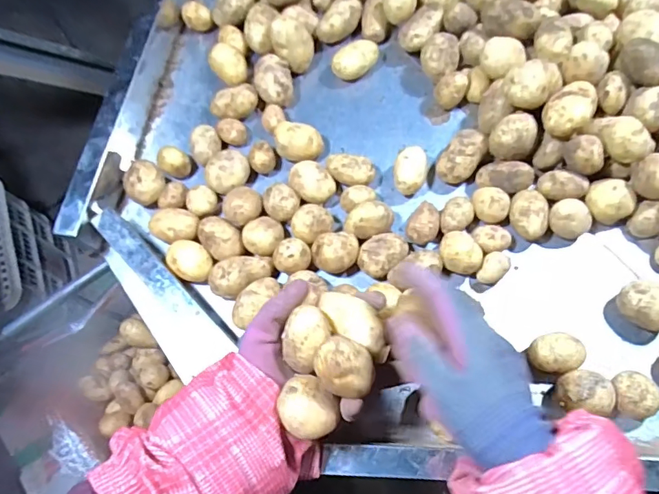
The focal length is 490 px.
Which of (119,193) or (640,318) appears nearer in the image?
(640,318)

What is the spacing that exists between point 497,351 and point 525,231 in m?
0.208

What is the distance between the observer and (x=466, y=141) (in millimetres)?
506

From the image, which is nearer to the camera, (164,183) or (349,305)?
(349,305)

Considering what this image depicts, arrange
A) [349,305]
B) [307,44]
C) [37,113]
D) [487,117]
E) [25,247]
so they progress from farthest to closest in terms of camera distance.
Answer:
[37,113] > [25,247] > [307,44] > [487,117] > [349,305]

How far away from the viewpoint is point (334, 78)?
0.602 m

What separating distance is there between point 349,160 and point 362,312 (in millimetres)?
202

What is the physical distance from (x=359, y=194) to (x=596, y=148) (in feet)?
0.751

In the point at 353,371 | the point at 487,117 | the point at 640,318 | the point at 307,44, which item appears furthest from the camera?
the point at 307,44

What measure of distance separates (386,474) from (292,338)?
137 mm

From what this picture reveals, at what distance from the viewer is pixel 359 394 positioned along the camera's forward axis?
1.102 ft

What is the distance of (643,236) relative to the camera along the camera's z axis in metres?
0.470

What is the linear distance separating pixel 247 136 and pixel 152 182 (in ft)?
0.379

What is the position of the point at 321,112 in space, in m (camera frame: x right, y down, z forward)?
(-0.009, -0.157, 0.586)

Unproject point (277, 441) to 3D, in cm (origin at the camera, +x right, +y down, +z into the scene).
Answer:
(-3.8, 14.2, 35.0)

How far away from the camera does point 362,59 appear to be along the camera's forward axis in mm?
571

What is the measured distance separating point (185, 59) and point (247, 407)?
1.491ft

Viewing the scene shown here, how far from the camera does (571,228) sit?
1.550ft

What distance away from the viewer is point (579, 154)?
0.469 meters

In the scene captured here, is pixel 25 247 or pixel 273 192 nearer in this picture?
pixel 273 192

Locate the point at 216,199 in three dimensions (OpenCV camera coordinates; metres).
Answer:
(-0.122, -0.051, 0.540)

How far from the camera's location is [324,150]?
0.567m

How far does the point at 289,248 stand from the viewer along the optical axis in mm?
481
